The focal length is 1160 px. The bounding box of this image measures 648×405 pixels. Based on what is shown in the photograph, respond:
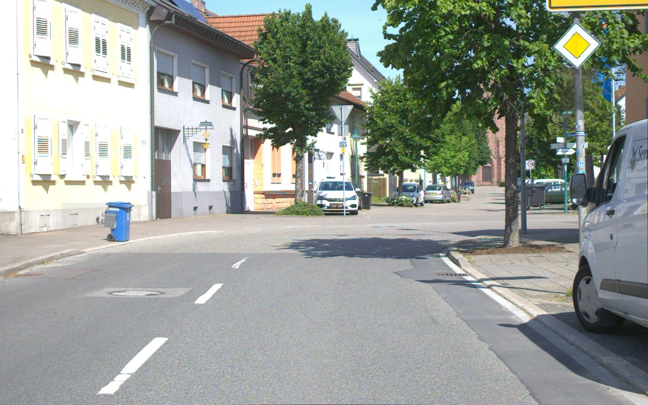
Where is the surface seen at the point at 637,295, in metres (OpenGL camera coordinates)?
(2.55, -0.78, -9.35)

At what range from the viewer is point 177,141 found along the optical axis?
41.7 meters

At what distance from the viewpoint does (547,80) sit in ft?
65.3

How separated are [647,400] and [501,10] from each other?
11905mm

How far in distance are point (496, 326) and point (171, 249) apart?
13623 millimetres

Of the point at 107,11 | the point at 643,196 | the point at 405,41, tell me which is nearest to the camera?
the point at 643,196

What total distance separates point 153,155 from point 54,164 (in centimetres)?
781

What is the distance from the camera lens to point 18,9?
95.4 ft

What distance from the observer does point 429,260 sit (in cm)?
2155

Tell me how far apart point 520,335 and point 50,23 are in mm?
21967

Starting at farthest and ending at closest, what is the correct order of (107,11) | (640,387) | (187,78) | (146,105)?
(187,78)
(146,105)
(107,11)
(640,387)

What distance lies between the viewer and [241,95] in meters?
49.4

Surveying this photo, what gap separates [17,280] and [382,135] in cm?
5855

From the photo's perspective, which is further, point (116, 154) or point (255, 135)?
point (255, 135)

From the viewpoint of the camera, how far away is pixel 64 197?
103 feet

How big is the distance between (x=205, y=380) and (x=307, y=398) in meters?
1.00

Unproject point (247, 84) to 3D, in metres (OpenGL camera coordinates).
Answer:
(-3.21, 4.86, -49.76)

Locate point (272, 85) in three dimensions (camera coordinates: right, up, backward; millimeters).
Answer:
(-1879, 4288, -44419)

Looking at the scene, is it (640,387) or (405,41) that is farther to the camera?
(405,41)

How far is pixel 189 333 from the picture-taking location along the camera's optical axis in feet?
37.8

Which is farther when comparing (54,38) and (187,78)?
(187,78)

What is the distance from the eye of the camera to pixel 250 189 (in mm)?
49777

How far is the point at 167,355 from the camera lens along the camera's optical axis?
1002cm
